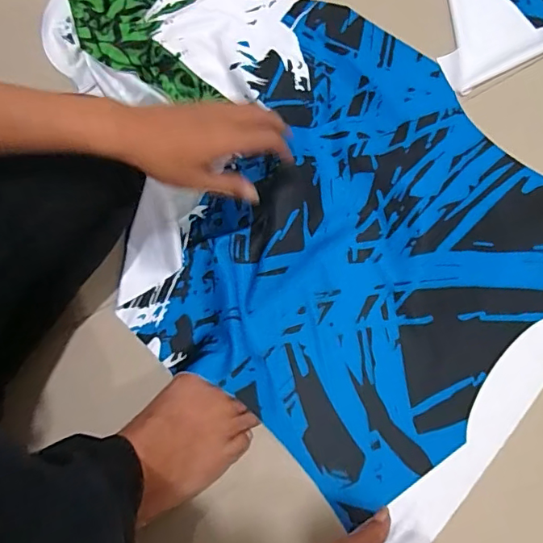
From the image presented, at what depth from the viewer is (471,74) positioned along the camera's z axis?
1.928 feet

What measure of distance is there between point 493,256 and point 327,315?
199mm

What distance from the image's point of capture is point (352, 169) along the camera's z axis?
1.929ft

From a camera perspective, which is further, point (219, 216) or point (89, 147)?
point (219, 216)

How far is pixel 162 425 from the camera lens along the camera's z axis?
0.517 meters

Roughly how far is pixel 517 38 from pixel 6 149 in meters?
0.604

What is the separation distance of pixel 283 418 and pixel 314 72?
42.2cm

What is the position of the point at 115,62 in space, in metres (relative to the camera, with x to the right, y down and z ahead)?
(-0.200, -0.273, 0.644)

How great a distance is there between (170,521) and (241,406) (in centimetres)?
12.8

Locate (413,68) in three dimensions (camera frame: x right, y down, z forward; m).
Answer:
(0.185, -0.265, 0.604)

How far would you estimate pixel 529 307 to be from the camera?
532 mm

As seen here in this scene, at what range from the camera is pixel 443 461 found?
519 millimetres

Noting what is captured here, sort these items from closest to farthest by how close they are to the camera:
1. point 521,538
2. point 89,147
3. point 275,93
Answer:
1. point 89,147
2. point 521,538
3. point 275,93

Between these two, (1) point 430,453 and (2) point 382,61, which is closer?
(1) point 430,453

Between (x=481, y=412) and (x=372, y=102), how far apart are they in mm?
382

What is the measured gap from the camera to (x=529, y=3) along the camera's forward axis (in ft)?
2.003

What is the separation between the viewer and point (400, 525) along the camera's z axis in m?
0.508

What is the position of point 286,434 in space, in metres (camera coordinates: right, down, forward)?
(0.018, 0.166, 0.545)

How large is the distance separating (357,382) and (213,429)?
0.153 metres

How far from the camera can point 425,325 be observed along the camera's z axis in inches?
21.33

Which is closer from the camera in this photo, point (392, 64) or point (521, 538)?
point (521, 538)

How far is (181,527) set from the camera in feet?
1.787

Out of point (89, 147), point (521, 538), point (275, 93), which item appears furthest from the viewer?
point (275, 93)
